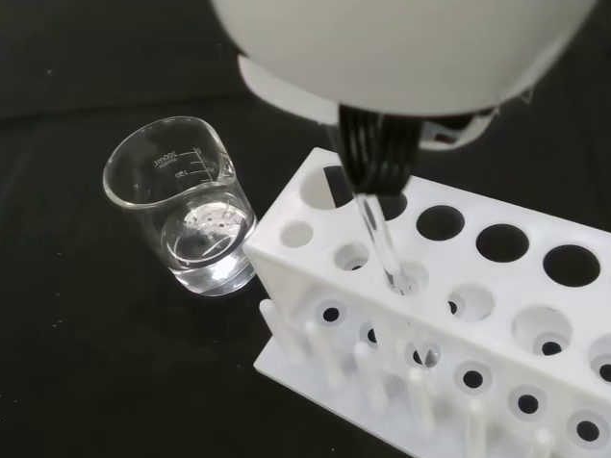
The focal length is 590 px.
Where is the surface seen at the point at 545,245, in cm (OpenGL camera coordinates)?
(10.2, -0.7, -25.0)

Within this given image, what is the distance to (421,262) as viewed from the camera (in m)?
0.26

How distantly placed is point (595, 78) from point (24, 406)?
438mm

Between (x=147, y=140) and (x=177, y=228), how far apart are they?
0.185ft

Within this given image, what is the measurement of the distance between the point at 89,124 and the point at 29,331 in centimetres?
20.1

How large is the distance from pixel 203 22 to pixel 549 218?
0.43 metres

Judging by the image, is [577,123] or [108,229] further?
[108,229]

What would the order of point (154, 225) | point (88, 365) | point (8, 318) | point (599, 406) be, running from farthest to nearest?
point (8, 318) > point (88, 365) > point (154, 225) > point (599, 406)

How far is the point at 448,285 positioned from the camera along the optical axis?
0.817 feet

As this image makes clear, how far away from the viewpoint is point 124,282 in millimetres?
407

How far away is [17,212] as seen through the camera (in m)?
0.47

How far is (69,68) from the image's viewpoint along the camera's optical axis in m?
0.58

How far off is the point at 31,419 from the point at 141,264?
0.12 meters

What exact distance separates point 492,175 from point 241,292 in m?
0.18

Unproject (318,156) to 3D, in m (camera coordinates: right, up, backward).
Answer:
(0.007, 0.039, -0.312)

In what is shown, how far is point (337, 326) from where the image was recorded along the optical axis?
1.128 ft

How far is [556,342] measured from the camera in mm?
313

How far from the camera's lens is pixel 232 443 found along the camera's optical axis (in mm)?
322

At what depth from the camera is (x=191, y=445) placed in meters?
0.33

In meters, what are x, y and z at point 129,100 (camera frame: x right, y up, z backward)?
(-0.157, 0.115, -0.528)

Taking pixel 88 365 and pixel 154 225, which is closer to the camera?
pixel 154 225

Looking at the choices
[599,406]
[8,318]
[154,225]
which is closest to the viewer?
[599,406]
